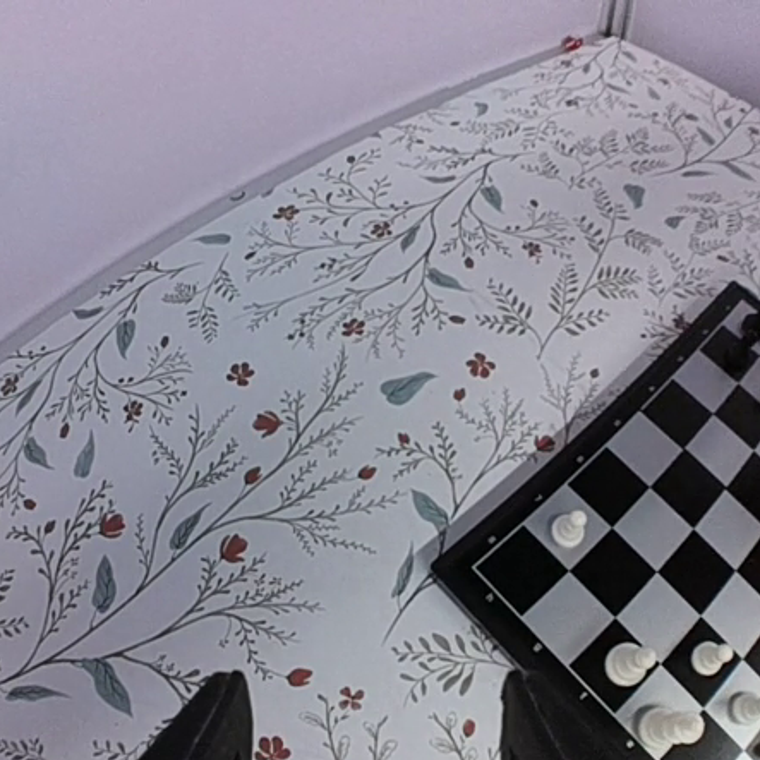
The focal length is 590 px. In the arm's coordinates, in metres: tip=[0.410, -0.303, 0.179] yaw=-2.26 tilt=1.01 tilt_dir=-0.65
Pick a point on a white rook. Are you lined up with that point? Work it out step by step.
White rook: at (663, 728)
Going straight down, the gripper lands at: (397, 720)
Offset right in the picture ~ 0.118 m
Offset up in the picture ~ -0.016 m
Picture right, in the arm's axes = (cos(yaw), sin(yaw)) = (cos(-2.26), sin(-2.26)) = (-0.636, -0.772)
Picture up, in the arm's axes = (-sin(yaw), cos(yaw)) = (0.772, -0.636)
Move = offset right * picture right + offset up * picture up = 0.118 * (-0.636, -0.772) + (-0.016) * (0.772, -0.636) = (-0.087, -0.081) m
New position = tip + move = (0.410, -0.303) + (-0.087, -0.081) = (0.323, -0.384) m
Distance to move = sqrt((-0.087)**2 + (-0.081)**2) = 0.119 m
Lined up (within 0.02 m)? 0.119 >= 0.02, so no
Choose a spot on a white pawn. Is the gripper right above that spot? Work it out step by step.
White pawn: at (628, 661)
Going straight down, the gripper lands at: (397, 720)
Offset right in the picture ~ 0.103 m
Offset up in the picture ~ 0.017 m
Picture right, in the arm's axes = (cos(yaw), sin(yaw)) = (cos(-2.26), sin(-2.26)) = (-0.636, -0.772)
Picture up, in the arm's axes = (-sin(yaw), cos(yaw)) = (0.772, -0.636)
Move = offset right * picture right + offset up * picture up = 0.103 * (-0.636, -0.772) + 0.017 * (0.772, -0.636) = (-0.052, -0.090) m
New position = tip + move = (0.410, -0.303) + (-0.052, -0.090) = (0.358, -0.393) m
Distance to move = sqrt((-0.052)**2 + (-0.090)**2) = 0.104 m
Lined up (within 0.02 m)? 0.104 >= 0.02, so no
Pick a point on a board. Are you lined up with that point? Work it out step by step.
Board: at (719, 527)
Going straight down, the gripper lands at: (397, 720)
Offset right in the picture ~ 0.165 m
Offset up in the picture ~ 0.078 m
Picture right, in the arm's axes = (cos(yaw), sin(yaw)) = (cos(-2.26), sin(-2.26)) = (-0.636, -0.772)
Picture up, in the arm's axes = (-sin(yaw), cos(yaw)) = (0.772, -0.636)
Move = offset right * picture right + offset up * picture up = 0.165 * (-0.636, -0.772) + 0.078 * (0.772, -0.636) = (-0.045, -0.177) m
New position = tip + move = (0.410, -0.303) + (-0.045, -0.177) = (0.365, -0.480) m
Distance to move = sqrt((-0.045)**2 + (-0.177)**2) = 0.183 m
Lined up (within 0.02 m)? 0.183 >= 0.02, so no
